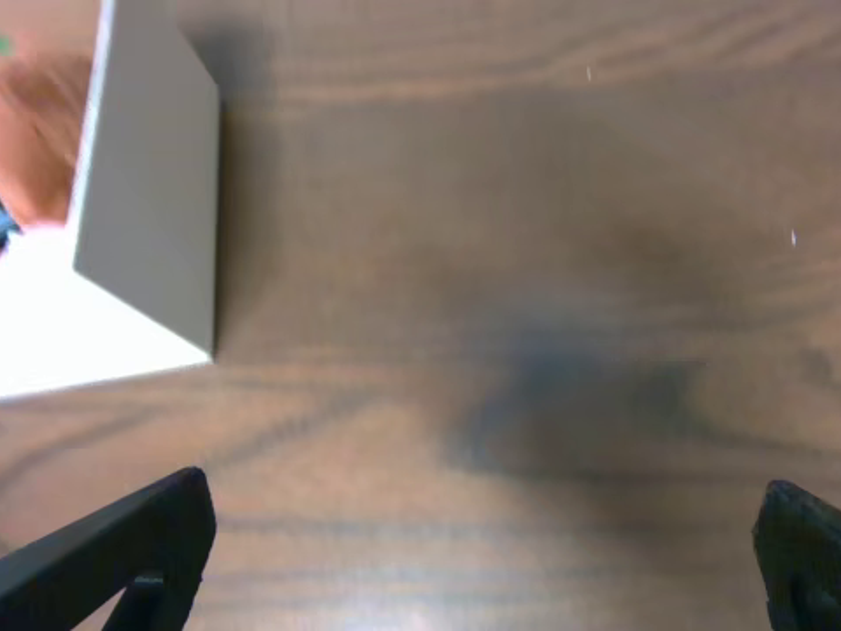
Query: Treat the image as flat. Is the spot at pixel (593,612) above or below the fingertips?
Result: Below
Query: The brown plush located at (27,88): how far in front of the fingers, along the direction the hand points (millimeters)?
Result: Around 189 mm
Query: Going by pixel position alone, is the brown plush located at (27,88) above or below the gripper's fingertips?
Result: Above
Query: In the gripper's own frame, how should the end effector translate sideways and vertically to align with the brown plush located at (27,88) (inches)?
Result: Left by 7.8 in; up by 2.3 in
